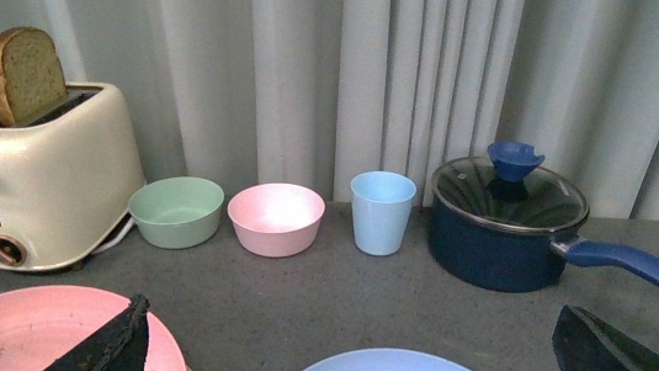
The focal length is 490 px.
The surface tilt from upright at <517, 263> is 3 deg.
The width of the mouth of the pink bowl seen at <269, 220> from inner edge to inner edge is 11.1cm.
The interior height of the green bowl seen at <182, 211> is 3.7cm.
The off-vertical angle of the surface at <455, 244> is 3 deg.
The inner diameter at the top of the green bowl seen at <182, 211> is 11.2cm.
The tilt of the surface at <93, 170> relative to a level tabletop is 87 deg.
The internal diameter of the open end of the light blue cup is 7.2cm.
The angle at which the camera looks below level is 28 deg.
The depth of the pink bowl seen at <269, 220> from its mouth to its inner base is 4.2cm.
